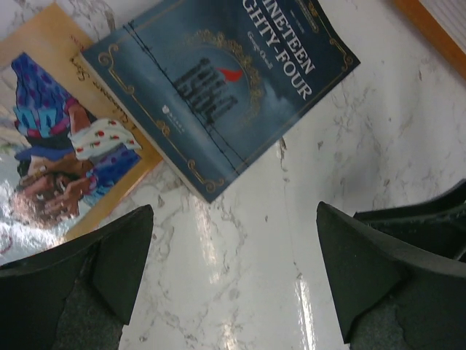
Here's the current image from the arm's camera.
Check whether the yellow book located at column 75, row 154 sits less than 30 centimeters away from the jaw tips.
Yes
